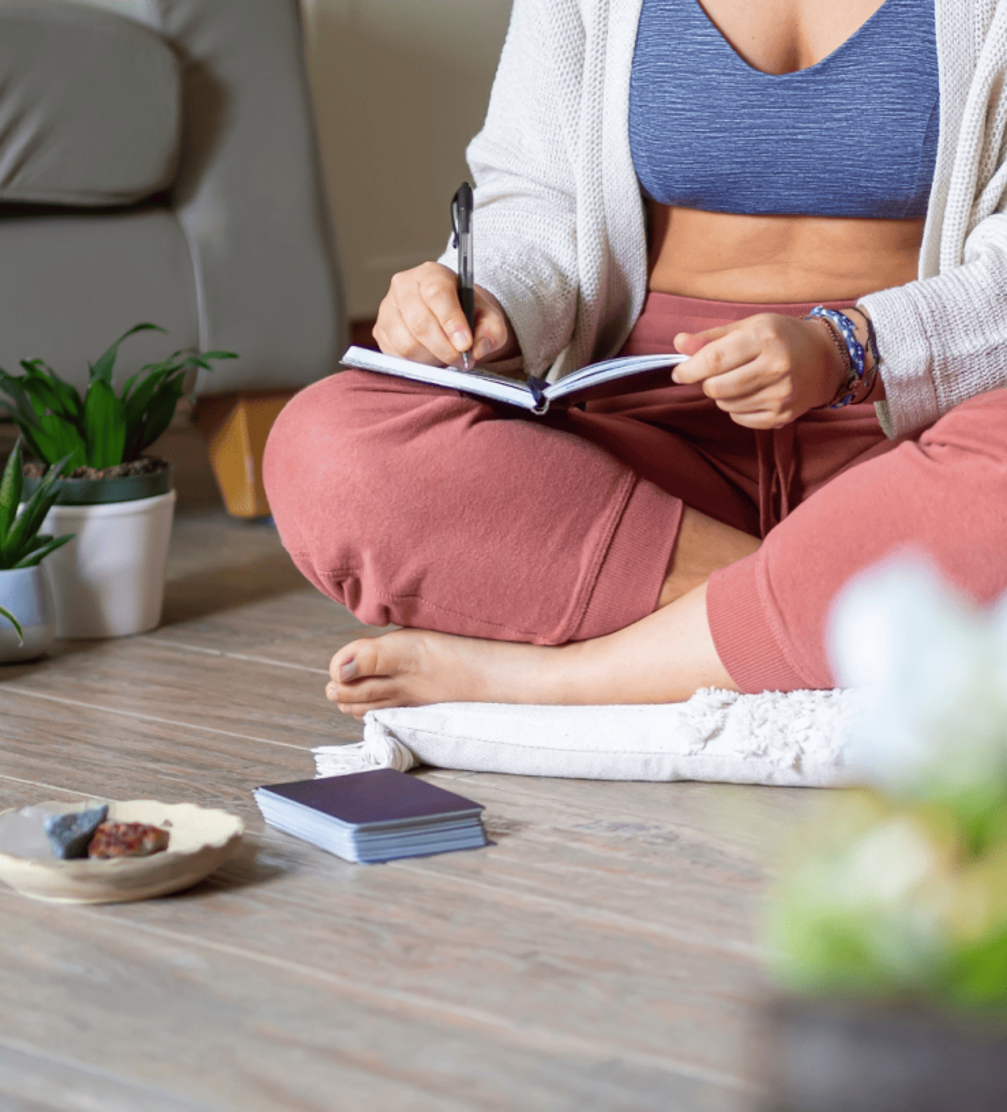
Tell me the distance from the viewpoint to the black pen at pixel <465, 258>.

161.0 centimeters

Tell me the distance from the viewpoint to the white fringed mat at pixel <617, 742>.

154.6 centimeters

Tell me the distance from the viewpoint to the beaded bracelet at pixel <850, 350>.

157.0 centimeters

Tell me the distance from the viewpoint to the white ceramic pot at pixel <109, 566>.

198.6 centimeters

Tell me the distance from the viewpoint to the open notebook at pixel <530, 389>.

157.2 centimeters

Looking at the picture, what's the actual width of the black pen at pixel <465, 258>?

1.0 centimeters

